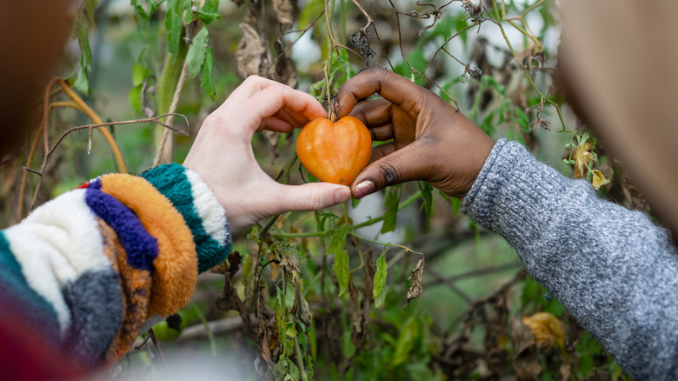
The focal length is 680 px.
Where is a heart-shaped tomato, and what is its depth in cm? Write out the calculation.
Pixel: (335, 149)
Opposite edges: (296, 148), (371, 150)
Size in pixels = sqrt((371 - 296)^2 + (150 - 148)^2) = 75 px
Actual size ≈ 6.0 cm
Depth = focal length * actual size / size in pixels = 680 * 6.0 / 75 = 54.4 cm
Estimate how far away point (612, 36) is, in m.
0.354
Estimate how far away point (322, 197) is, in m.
0.524
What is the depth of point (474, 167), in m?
0.569
